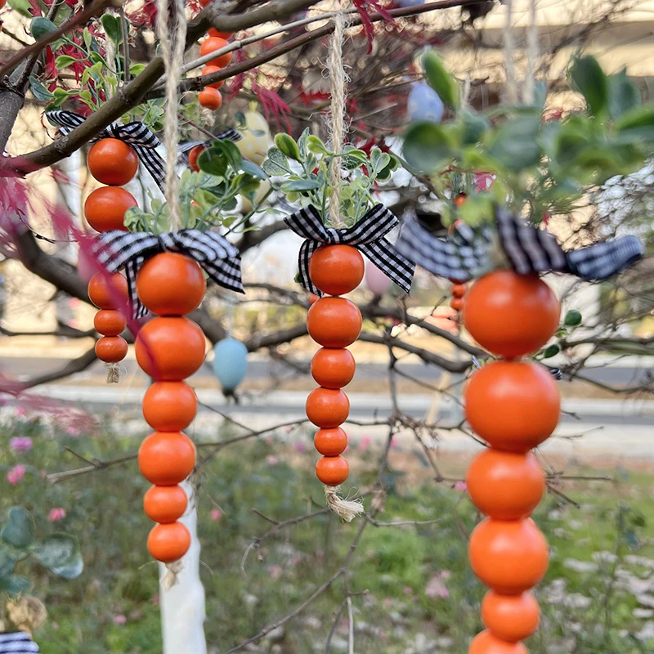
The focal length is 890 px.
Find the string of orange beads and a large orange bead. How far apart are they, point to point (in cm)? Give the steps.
String of orange beads: at (169, 392), depth ≈ 23.7 cm
Large orange bead: at (511, 313), depth ≈ 20.0 cm
Difference in the image plane ≈ 8.6 cm
Depth difference = 23.7 - 20.0 = 3.7 cm
Total distance = √(difference in the image plane² + depth difference²) = √(8.6² + 3.7²) = 9.4 cm
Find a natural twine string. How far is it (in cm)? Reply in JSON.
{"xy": [337, 221], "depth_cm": 28.3}
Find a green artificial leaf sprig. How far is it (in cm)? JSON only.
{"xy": [317, 172], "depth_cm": 29.2}
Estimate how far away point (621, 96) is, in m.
0.190
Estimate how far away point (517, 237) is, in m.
0.192
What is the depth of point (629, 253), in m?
0.202
